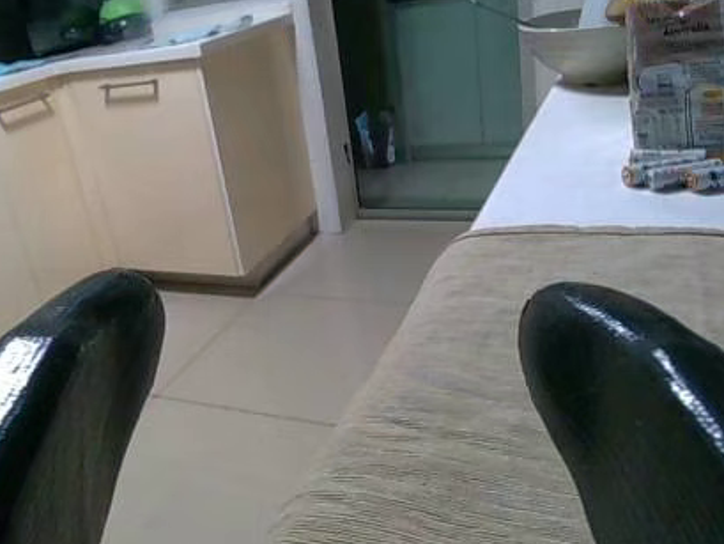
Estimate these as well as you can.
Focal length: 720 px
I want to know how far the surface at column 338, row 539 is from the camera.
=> 22.9 centimeters
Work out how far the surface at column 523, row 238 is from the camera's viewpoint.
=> 42.2 centimeters
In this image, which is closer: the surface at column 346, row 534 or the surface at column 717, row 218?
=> the surface at column 346, row 534
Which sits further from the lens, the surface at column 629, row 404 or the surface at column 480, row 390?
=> the surface at column 480, row 390
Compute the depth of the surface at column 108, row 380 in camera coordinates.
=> 8.2 centimeters
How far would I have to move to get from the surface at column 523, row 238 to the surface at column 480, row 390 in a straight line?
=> 15.3 centimeters
